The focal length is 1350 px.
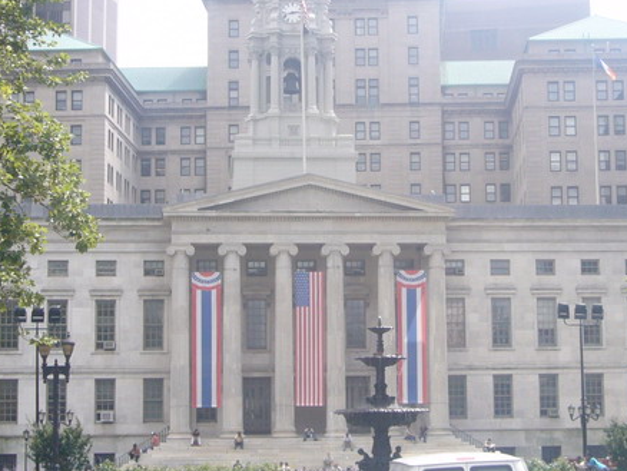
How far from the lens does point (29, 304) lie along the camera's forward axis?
25.5 meters

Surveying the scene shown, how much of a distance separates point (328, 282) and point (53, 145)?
2138 inches

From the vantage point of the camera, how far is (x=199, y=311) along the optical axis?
75957mm

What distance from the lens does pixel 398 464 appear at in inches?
894

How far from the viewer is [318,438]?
76312 mm

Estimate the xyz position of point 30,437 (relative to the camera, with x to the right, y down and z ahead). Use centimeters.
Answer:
(-1563, 1119, 7599)

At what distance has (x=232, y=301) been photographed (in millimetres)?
79109

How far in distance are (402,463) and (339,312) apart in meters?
56.5

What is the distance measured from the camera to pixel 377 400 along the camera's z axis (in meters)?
40.9

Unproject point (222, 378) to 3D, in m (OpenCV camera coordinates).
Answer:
(-5.24, 8.30, 78.78)

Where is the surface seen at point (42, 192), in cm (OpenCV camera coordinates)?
(-484, -77, 2443)

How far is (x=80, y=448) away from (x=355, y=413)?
76.2 feet

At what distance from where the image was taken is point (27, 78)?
26.6 m

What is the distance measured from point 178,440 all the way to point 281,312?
9.65m

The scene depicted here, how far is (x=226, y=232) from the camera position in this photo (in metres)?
79.8

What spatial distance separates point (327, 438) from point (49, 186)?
172ft

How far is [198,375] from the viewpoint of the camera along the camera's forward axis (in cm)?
7526
